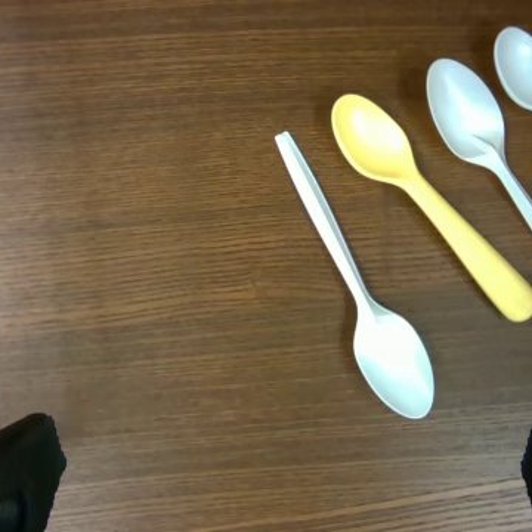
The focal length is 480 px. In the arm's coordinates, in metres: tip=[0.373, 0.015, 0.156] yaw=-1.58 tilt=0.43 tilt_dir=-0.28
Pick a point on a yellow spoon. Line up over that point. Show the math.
Yellow spoon: pixel (429, 198)
Spot straight below the gripper: (254, 325)
Gap right in the image ≈ 0.092 m
Gap up in the image ≈ 0.069 m
Image right, in the arm's axes = (cos(yaw), sin(yaw)) = (cos(-1.58), sin(-1.58)) = (-0.009, -1.000)
Image up, in the arm's axes = (-sin(yaw), cos(yaw)) = (1.000, -0.009)
Move = gap right × image right + gap up × image up = 0.092 × (-0.009, -1.000) + 0.069 × (1.000, -0.009) = (0.068, -0.093) m
Goal = tip + move = (0.373, 0.015) + (0.068, -0.093) = (0.441, -0.078) m
Distance to move = √(0.068² + (-0.093)²) = 0.115 m
Lined up before the move (within 0.02 m)? 0.115 ≥ 0.02, so no
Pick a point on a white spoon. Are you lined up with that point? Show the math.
White spoon: pixel (362, 303)
Spot straight below the gripper: (254, 325)
Gap right in the image ≈ 0.057 m
Gap up in the image ≈ 0.012 m
Image right, in the arm's axes = (cos(yaw), sin(yaw)) = (cos(-1.58), sin(-1.58)) = (-0.009, -1.000)
Image up, in the arm's axes = (-sin(yaw), cos(yaw)) = (1.000, -0.009)
Move = gap right × image right + gap up × image up = 0.057 × (-0.009, -1.000) + 0.012 × (1.000, -0.009) = (0.011, -0.057) m
Goal = tip + move = (0.373, 0.015) + (0.011, -0.057) = (0.384, -0.042) m
Distance to move = √(0.011² + (-0.057)²) = 0.058 m
Lined up (within 0.02 m)? 0.058 ≥ 0.02, so no
